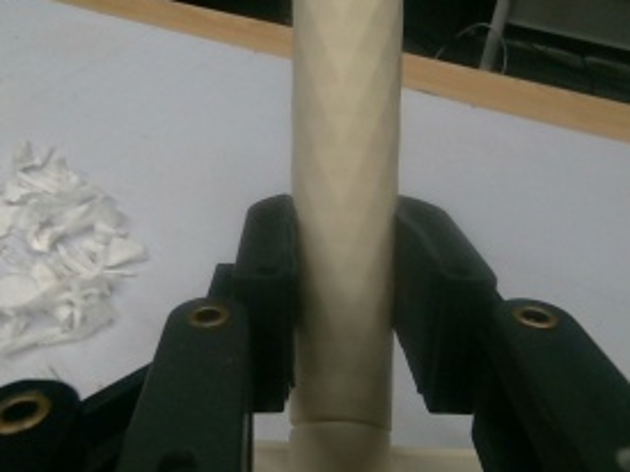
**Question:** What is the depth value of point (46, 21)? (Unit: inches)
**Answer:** about 19.6 inches

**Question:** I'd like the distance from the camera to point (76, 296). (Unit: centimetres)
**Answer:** about 25.7 centimetres

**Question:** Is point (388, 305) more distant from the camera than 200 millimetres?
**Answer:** no

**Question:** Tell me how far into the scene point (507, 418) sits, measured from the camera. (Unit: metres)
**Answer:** about 0.070 metres

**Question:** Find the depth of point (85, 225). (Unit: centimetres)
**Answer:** about 29.5 centimetres

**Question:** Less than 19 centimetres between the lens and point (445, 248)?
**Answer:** yes

